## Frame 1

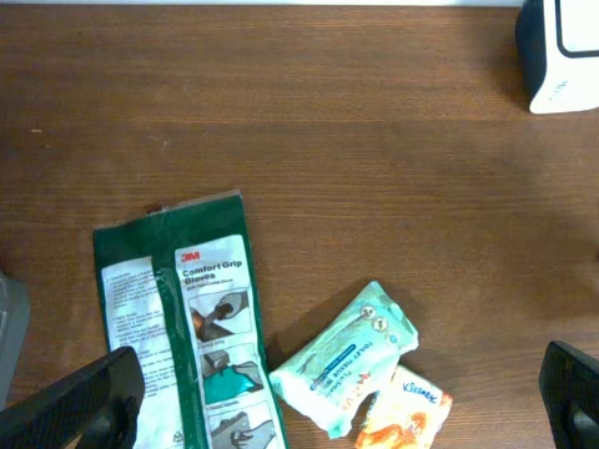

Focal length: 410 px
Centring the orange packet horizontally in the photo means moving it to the left.
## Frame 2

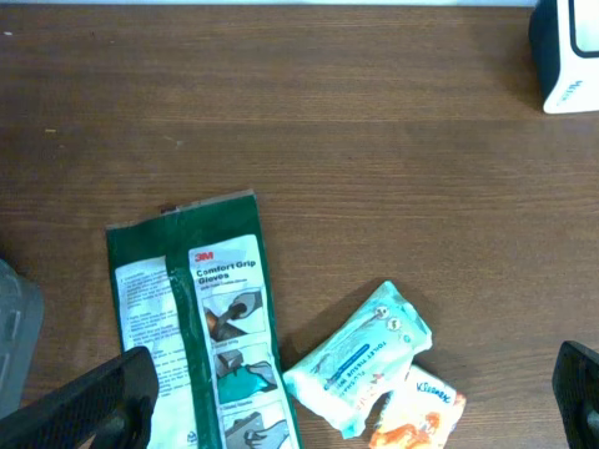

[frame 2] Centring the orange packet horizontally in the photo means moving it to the left.
